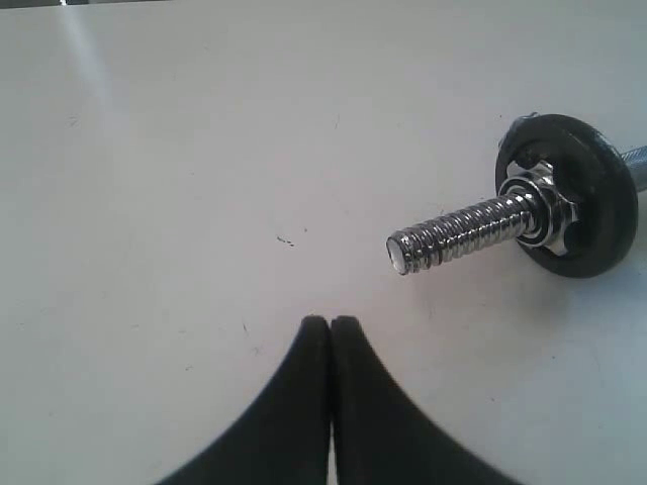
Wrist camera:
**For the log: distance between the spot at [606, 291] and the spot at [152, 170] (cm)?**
Around 32.4 centimetres.

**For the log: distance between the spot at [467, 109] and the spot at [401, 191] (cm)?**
Around 12.7 centimetres.

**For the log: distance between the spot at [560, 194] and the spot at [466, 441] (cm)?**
Around 13.1 centimetres.

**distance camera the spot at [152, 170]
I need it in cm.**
Depth: 39.3 centimetres.

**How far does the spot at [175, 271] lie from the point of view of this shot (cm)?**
31.4 centimetres from the camera.

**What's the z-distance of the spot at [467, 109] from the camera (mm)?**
Approximately 434 millimetres.

